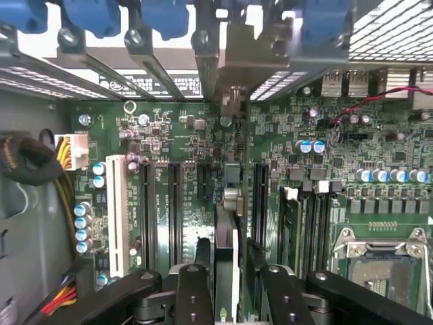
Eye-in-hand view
Seen from the camera, the CPU socket @ (x=379, y=271) lies at a depth of 203 millimeters.
The distance from the camera to the gpu @ (x=227, y=238) is 129 millimeters.
The depth at the point at (x=405, y=70) is 161 millimeters.
